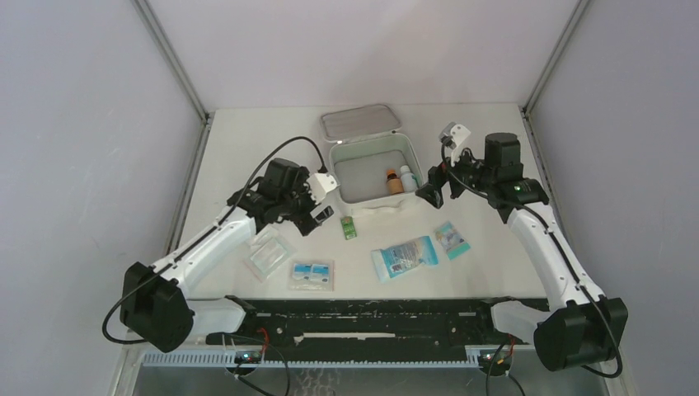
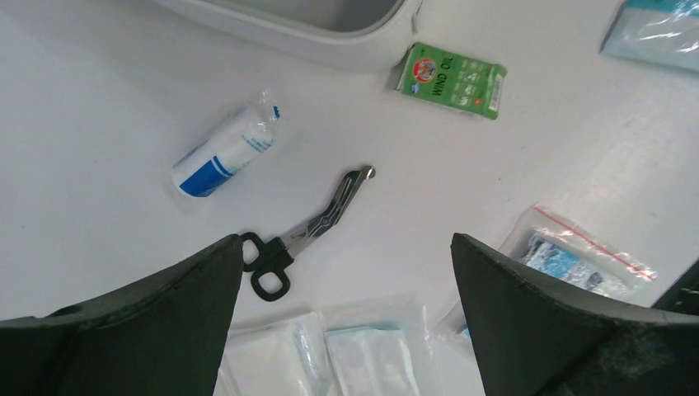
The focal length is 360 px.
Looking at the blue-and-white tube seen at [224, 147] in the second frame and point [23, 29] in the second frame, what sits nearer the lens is the blue-and-white tube seen at [224, 147] in the second frame.
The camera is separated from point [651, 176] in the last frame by 23 cm.
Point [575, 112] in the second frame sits 23 cm from the camera.
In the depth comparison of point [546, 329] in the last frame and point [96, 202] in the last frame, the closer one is point [546, 329] in the last frame.
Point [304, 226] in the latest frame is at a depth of 29 cm.
